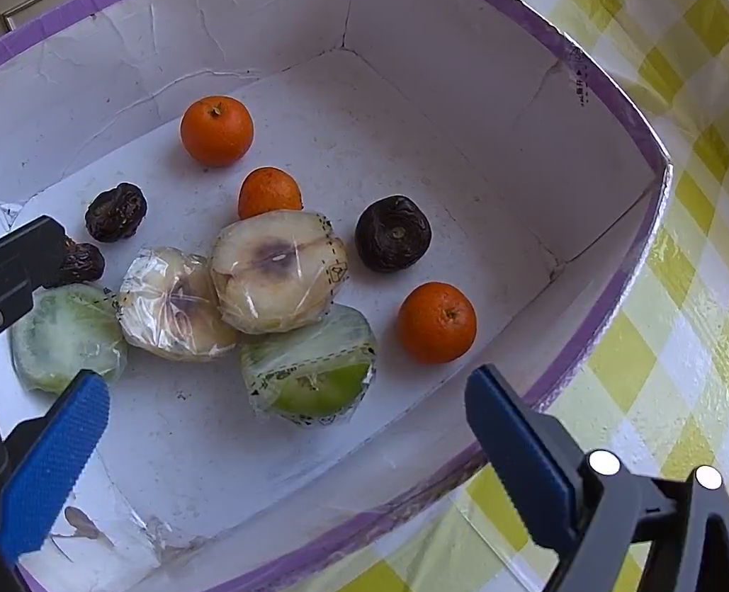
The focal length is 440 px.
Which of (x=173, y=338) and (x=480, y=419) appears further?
(x=173, y=338)

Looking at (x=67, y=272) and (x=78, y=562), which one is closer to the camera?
(x=78, y=562)

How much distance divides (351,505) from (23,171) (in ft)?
0.86

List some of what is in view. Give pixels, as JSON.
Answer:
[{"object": "table", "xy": [715, 324]}]

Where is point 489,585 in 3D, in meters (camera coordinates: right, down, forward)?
(0.078, 0.164, 0.202)

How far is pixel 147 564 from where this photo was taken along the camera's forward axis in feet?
0.50

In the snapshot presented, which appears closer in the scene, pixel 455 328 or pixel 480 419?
pixel 480 419

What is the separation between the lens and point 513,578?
8.07 inches

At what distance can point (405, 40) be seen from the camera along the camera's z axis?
267 millimetres

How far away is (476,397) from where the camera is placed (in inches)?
4.34

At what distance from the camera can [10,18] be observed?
0.841 feet

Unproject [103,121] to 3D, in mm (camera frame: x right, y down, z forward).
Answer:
(-162, -109, 223)

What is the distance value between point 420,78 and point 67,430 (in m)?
0.29

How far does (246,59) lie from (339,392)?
231 mm

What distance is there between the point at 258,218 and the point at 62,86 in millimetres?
141

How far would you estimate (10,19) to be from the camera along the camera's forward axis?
0.846 ft

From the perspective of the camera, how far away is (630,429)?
0.25 meters

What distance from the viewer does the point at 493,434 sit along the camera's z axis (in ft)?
0.33
